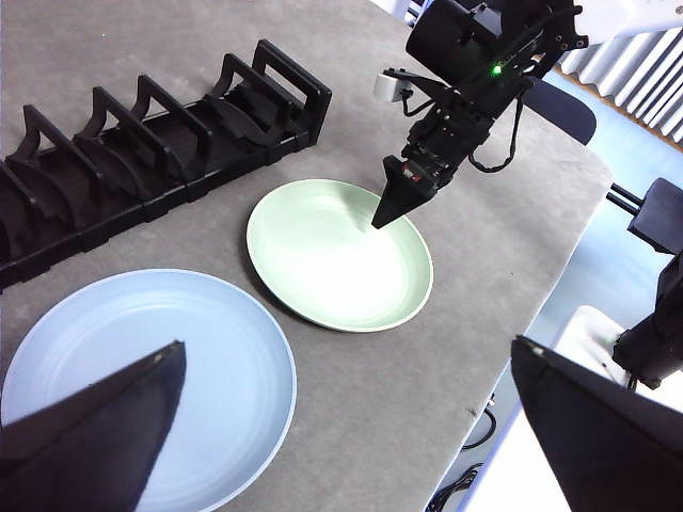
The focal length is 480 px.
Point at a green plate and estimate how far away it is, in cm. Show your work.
Position in the image: (319, 257)
Opposite edges: (263, 197), (414, 315)
Apparent span = √((414 − 263)² + (315 − 197)²) = 192 px
Physical span ≈ 20.2 cm
Depth = focal length × physical span ÷ apparent span = 480 × 20.2 ÷ 192 = 50.5 cm
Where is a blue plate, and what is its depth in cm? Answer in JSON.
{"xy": [219, 384], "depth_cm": 38.9}
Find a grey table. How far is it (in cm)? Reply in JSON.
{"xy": [480, 320], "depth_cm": 52.9}
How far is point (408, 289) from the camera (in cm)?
52.3
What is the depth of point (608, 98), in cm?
306.7
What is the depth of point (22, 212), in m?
0.410
